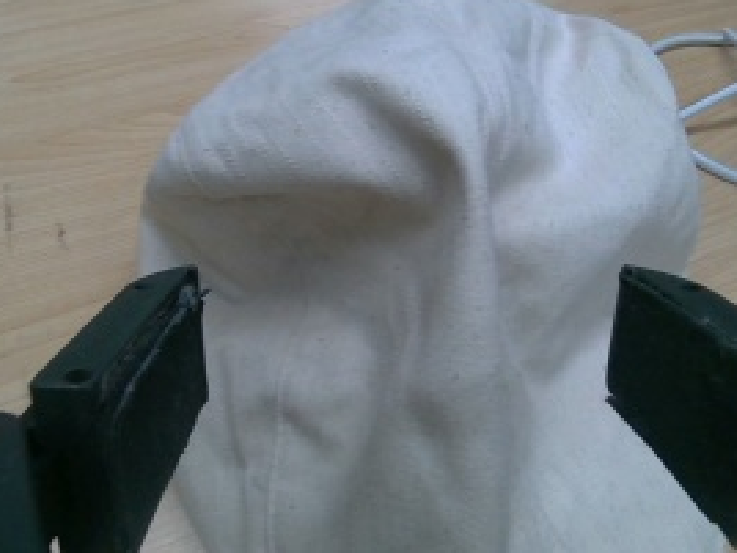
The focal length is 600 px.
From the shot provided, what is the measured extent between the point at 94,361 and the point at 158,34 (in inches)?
12.95

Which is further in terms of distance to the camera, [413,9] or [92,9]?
[92,9]

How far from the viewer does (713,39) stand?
1.232 ft

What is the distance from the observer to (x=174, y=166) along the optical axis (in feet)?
0.57

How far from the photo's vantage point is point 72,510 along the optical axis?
0.221 ft

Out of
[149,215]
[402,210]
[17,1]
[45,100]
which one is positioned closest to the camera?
[402,210]

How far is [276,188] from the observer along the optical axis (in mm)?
164

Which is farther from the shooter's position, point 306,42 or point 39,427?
point 306,42

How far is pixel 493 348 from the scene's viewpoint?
14.8 cm

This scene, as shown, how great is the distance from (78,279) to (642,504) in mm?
225

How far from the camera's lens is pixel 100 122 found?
0.30m

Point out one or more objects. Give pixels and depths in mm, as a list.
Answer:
- white cap [422, 284]: 156 mm

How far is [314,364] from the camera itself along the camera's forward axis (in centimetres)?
17.0

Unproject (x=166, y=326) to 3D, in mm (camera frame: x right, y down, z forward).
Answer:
(-28, 7, 82)

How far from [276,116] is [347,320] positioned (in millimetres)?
59

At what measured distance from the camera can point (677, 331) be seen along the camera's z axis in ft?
0.28

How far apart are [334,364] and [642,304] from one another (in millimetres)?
93

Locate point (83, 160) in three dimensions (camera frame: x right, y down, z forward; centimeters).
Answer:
(-13.7, -5.6, 28.1)
